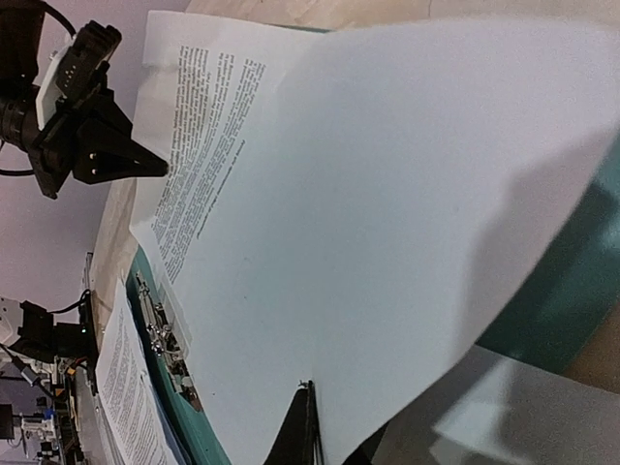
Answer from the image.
Prompt: If the open folder at (572,281) were turned to face away from the silver clip at (165,339), which way would it face in the image, left or right?
Response: Right

Prompt: If this photo were flipped top-to-bottom, on which side of centre would the silver clip at (165,339) be: right or left?
Response: Left

